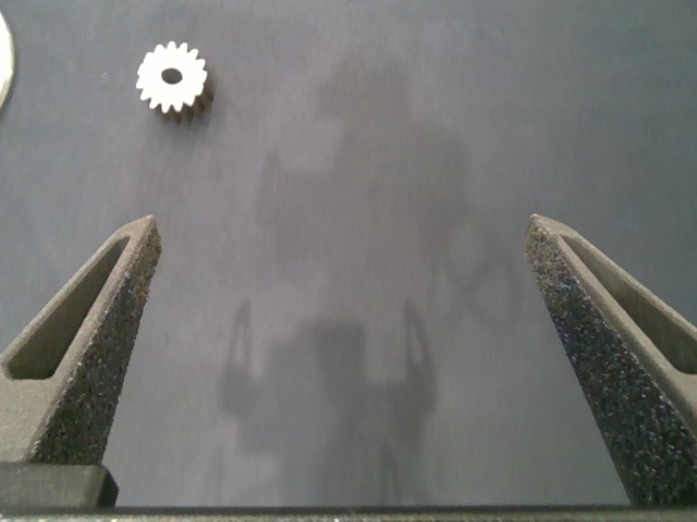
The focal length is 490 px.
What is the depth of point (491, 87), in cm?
31.5
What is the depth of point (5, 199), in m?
0.316
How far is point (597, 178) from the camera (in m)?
0.306
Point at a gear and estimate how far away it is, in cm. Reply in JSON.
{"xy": [172, 74], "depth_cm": 30.4}
